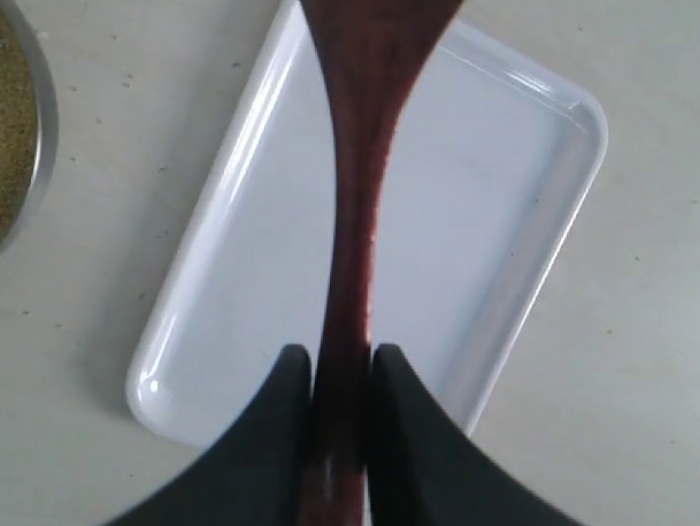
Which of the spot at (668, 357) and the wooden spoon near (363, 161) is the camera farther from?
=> spot at (668, 357)
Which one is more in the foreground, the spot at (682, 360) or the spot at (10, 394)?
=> spot at (10, 394)
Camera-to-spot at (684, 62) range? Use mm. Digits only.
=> 329
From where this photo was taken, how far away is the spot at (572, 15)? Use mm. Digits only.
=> 309
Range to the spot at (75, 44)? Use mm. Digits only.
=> 264
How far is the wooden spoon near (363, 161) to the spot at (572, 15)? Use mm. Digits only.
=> 269
